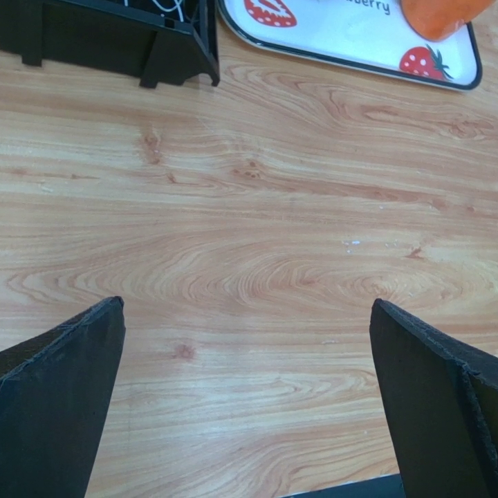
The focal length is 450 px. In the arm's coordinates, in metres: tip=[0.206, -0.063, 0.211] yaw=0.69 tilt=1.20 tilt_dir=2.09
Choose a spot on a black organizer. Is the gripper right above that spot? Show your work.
Black organizer: at (112, 35)
Where the gripper would land: (137, 350)
Gap right in the picture ≈ -0.046 m
Gap up in the picture ≈ 0.218 m
Picture right, in the arm's axes = (cos(yaw), sin(yaw)) = (cos(0.69), sin(0.69)) = (0.771, 0.637)
Picture up, in the arm's axes = (-sin(yaw), cos(yaw)) = (-0.637, 0.771)
Move = gap right × picture right + gap up × picture up = -0.046 × (0.771, 0.637) + 0.218 × (-0.637, 0.771) = (-0.174, 0.139) m
New position = tip + move = (0.206, -0.063) + (-0.174, 0.139) = (0.032, 0.076) m
Distance to move = √((-0.174)² + 0.139²) = 0.223 m
Lined up (within 0.02 m)? 0.223 ≥ 0.02, so no
